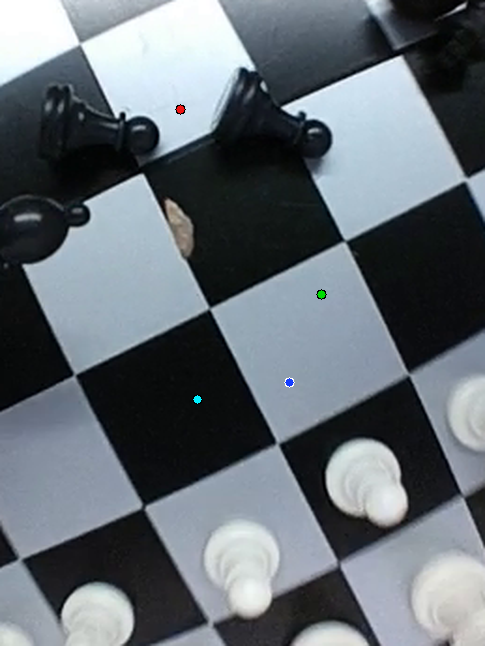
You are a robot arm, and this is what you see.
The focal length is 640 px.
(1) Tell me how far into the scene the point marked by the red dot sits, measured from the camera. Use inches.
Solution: It's roughly 5.1 in from the lens.
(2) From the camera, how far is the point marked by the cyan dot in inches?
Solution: Close to 5.2 in.
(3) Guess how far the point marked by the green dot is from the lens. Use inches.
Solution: The camera is 5.2 in from the point marked by the green dot.
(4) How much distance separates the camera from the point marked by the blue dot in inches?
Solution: I'd say 5.2 in.
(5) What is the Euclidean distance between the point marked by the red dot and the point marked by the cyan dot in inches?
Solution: It comes to 2.4 in.
